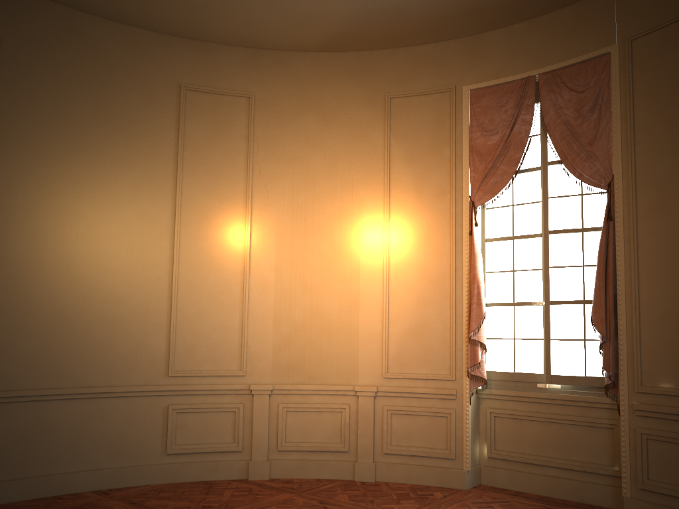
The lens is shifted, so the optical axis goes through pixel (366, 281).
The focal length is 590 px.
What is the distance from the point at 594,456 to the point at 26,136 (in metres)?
5.48

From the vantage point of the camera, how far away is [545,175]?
5229mm

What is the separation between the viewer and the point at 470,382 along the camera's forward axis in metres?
5.37

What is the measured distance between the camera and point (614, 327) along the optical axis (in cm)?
474

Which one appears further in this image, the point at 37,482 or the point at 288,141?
the point at 288,141

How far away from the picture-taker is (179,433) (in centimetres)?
547

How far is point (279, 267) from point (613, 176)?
10.2 feet

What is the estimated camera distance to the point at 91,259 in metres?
5.23

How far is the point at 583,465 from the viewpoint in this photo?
16.2ft

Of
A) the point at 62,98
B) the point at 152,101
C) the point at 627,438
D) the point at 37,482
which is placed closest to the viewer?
the point at 627,438

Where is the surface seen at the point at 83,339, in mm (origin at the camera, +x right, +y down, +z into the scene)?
(-2483, 509, 5152)

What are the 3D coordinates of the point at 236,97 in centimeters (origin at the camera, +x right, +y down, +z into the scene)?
(-130, -184, 589)

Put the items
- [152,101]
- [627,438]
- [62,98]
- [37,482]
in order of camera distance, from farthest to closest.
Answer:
[152,101] > [62,98] > [37,482] > [627,438]

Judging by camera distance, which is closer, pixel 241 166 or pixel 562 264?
pixel 562 264

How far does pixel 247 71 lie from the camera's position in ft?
19.5

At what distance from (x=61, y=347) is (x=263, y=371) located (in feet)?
5.80

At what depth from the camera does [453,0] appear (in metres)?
5.08

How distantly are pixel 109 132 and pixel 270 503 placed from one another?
3.59 meters

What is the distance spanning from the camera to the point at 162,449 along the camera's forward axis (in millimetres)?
5405

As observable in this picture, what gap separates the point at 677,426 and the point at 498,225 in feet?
7.59

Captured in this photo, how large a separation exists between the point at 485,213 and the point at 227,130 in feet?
8.77

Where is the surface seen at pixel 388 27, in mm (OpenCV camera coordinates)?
(210, -2395, 5540)
